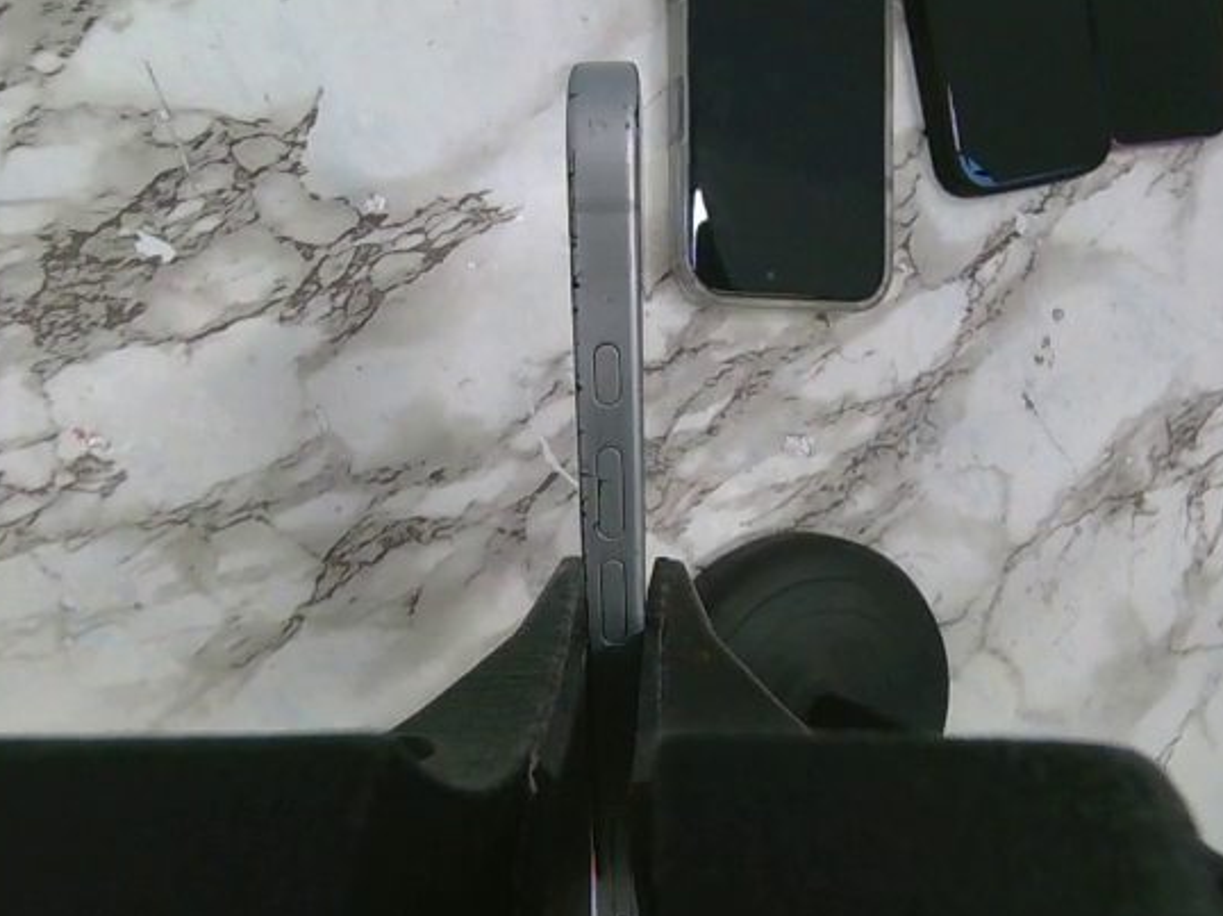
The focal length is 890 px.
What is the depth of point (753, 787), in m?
0.034
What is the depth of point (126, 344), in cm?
22.0
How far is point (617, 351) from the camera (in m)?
0.100
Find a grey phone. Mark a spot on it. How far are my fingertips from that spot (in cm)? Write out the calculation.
Where the fingertips would meet: pixel (628, 578), depth ≈ 14.9 cm
Grey phone: pixel (608, 339), depth ≈ 10.0 cm
Ahead = object depth - fingertip depth = 10.0 - 14.9 = -4.9 cm
Right of the fingertips ≈ 0.0 cm
Down from the fingertips ≈ -3.3 cm
Distance = sqrt(ahead^2 + right^2 + down^2) = sqrt((-4.9)^2 + 0.0^2 + (-3.3)^2) = 5.9 cm
